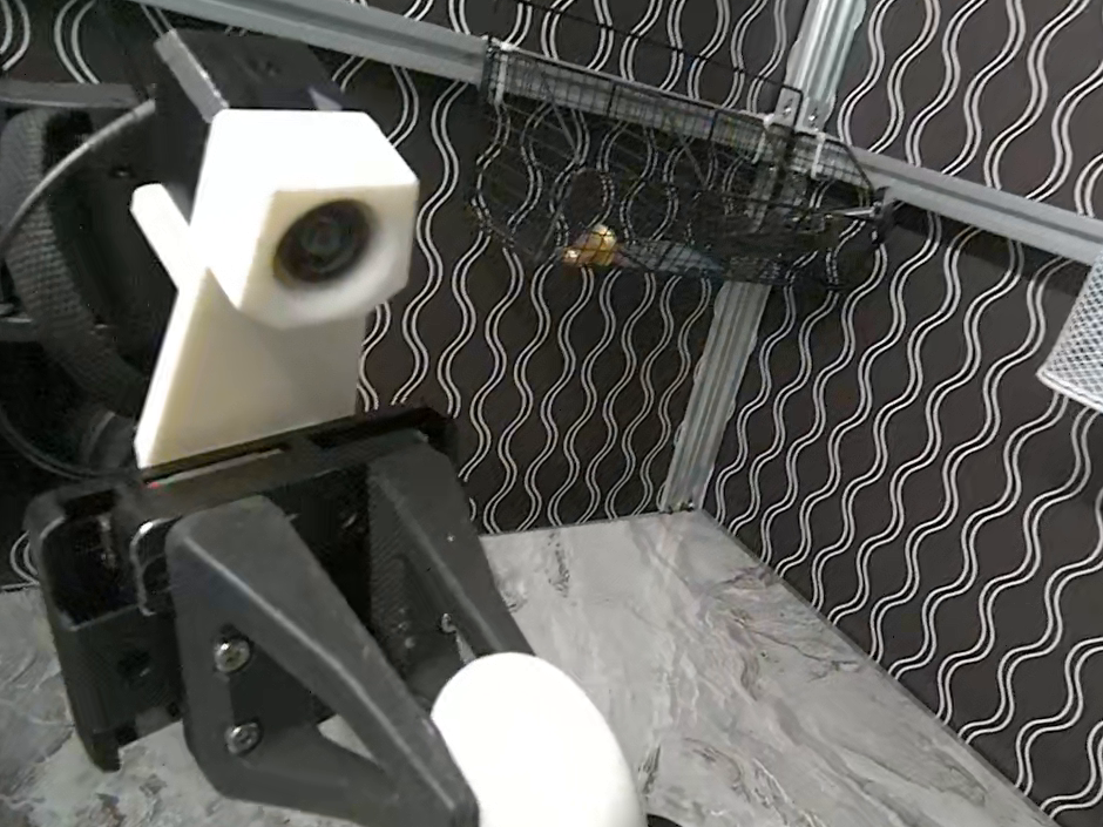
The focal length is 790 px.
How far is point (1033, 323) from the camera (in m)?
0.673
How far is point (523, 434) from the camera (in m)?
0.837
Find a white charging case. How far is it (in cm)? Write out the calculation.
Location: (543, 800)
Endpoints: (479, 813), (633, 779)
Size in pixels = sqrt((633 - 479)^2 + (813 - 779)^2) = 158 px
Physical size: about 2.7 cm
Depth = focal length * physical size / size in pixels = 790 * 2.7 / 158 = 13.5 cm
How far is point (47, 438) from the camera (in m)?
0.236
